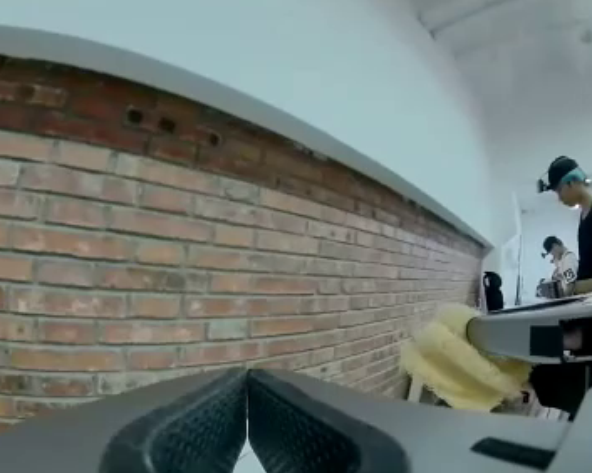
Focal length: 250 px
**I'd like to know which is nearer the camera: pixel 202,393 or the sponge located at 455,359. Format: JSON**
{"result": "pixel 202,393"}

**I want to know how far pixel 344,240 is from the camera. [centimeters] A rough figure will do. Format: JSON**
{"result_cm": 89}

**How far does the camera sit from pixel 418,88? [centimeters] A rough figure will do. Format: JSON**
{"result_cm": 116}

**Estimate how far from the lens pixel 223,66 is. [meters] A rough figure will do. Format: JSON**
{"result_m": 0.44}

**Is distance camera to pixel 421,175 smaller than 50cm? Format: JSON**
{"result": false}

